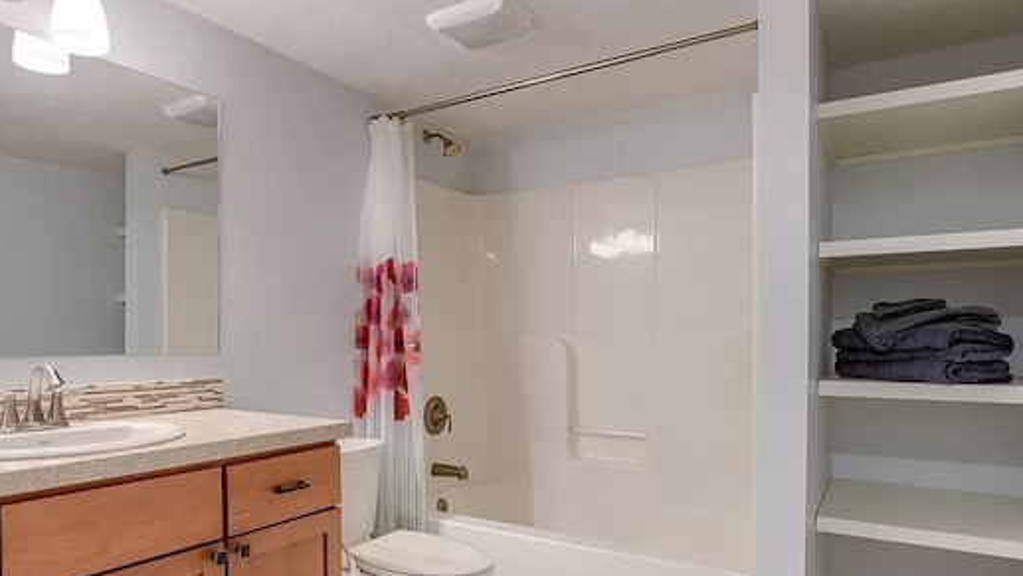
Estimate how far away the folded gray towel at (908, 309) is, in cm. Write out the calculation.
Endpoints: (871, 314), (944, 299)
Actual size ≈ 22.2 cm
Size in the image = √((944 - 871)² + (314 - 299)²) = 75 px
Focal length ≈ 690 px
Distance from the camera = focal length · actual size / size in the image = 690 · 22.2 / 75 = 204.2 cm
